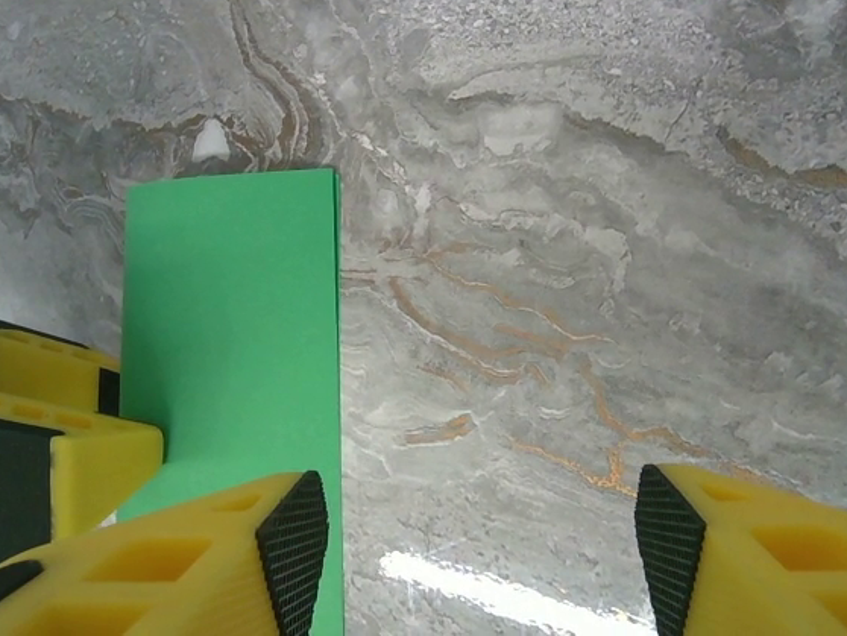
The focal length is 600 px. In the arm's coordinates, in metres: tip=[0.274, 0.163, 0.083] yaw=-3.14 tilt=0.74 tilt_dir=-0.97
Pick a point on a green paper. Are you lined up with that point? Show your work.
Green paper: at (231, 366)
Spot straight below the gripper: (604, 440)
Gap right in the image ≈ -0.127 m
Gap up in the image ≈ 0.021 m
Image right, in the arm's axes = (cos(yaw), sin(yaw)) = (cos(-3.14), sin(-3.14)) = (-1.000, -0.002)
Image up, in the arm's axes = (-sin(yaw), cos(yaw)) = (0.002, -1.000)
Move = gap right * image right + gap up * image up = -0.127 * (-1.000, -0.002) + 0.021 * (0.002, -1.000) = (0.127, -0.021) m
Goal = tip + move = (0.274, 0.163) + (0.127, -0.021) = (0.401, 0.142) m
Distance to move = sqrt(0.127^2 + (-0.021)^2) = 0.129 m
Lined up (within 0.02 m)? 0.129 >= 0.02, so no
